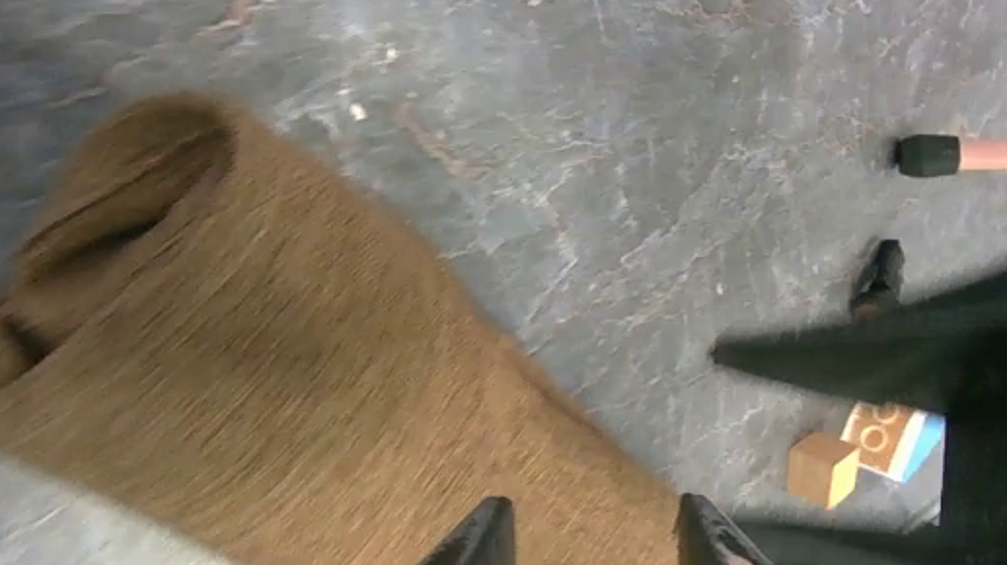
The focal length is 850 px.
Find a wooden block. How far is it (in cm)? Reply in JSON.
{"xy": [822, 468], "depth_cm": 39.9}
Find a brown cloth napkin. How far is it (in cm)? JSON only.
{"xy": [236, 361], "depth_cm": 13.5}
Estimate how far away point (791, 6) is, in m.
0.297
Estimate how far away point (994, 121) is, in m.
0.475
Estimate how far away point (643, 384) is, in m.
0.302
